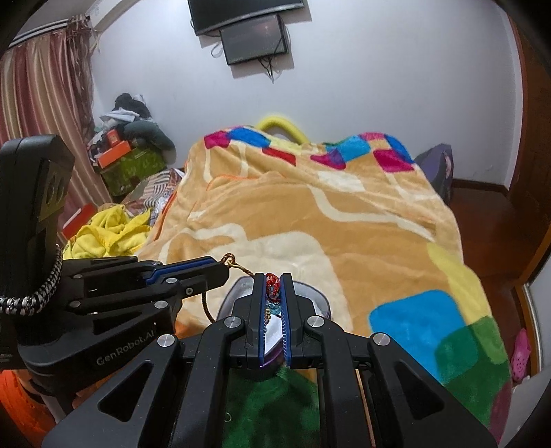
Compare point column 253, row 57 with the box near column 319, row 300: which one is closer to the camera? The box near column 319, row 300.
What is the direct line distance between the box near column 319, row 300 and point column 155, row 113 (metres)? Around 1.920 metres, point to point.
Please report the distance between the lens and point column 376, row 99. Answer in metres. I'd say 1.035 metres.
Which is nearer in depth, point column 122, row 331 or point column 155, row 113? Point column 122, row 331, by the look of it.
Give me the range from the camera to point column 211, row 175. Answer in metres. Depth: 0.594 metres.
